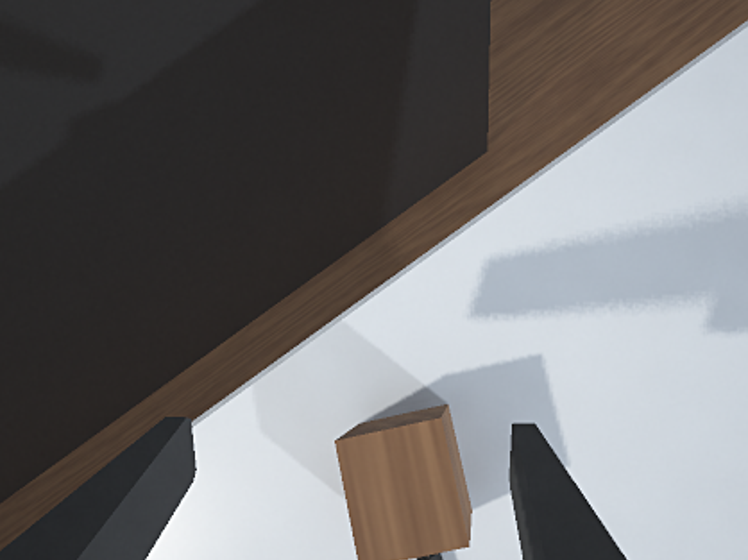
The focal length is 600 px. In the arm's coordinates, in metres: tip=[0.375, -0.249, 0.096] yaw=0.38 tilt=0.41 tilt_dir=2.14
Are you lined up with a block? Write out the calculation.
Block: at (405, 487)
Where the gripper would land: (397, 408)
Offset right in the image ≈ 0.006 m
Offset up in the image ≈ -0.017 m
Image right, in the arm's axes = (cos(yaw), sin(yaw)) = (cos(0.38), sin(0.38)) = (0.929, 0.371)
Image up, in the arm's axes = (-sin(yaw), cos(yaw)) = (-0.371, 0.929)
Move = offset right · image right + offset up · image up = 0.006 · (0.929, 0.371) + (-0.017) · (-0.371, 0.929) = (0.012, -0.014) m
Target = tip + move = (0.375, -0.249) + (0.012, -0.014) = (0.387, -0.263) m
Distance to move = √(0.012² + (-0.014)²) = 0.018 m
Lined up (within 0.02 m)? 0.018 < 0.02, so yes
